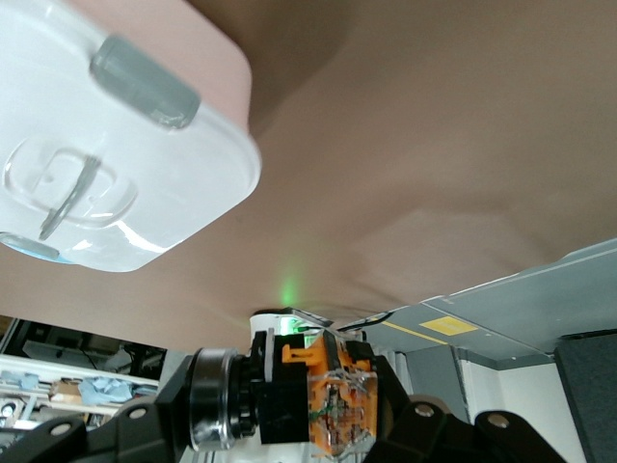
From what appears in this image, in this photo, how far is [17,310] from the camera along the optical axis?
118.9 cm

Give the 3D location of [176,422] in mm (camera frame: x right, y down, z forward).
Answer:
(-44, 63, 123)

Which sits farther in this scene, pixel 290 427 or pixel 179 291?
pixel 179 291

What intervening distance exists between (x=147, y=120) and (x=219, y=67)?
0.304 feet

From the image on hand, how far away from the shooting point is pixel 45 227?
1.312ft

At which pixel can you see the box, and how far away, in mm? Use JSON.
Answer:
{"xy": [116, 163], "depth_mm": 313}

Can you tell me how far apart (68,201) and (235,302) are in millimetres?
682

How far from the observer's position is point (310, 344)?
0.474 ft

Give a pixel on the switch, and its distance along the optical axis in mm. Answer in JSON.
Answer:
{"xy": [332, 400], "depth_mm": 125}

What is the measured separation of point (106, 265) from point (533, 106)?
551 mm

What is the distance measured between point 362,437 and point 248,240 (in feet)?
1.991

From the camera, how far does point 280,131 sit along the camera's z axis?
47.6cm

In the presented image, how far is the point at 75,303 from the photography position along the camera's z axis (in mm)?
1102

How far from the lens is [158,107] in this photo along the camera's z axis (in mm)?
252

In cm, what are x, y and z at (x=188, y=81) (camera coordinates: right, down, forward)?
(-9.1, -11.3, 27.8)

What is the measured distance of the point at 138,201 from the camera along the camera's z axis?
0.358 meters

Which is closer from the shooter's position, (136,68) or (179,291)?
(136,68)

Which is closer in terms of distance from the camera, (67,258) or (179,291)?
(67,258)

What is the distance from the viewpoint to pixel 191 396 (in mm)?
125
